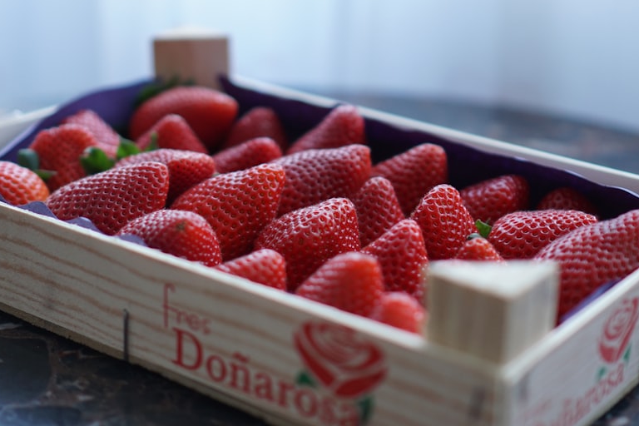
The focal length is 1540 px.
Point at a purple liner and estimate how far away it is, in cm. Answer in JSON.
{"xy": [377, 135], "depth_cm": 73.5}
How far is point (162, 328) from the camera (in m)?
0.568
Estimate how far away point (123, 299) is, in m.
0.577
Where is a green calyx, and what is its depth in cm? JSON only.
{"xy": [160, 88], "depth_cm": 82.0}
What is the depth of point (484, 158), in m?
0.696
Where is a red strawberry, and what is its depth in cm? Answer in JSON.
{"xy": [605, 253], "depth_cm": 58.3}
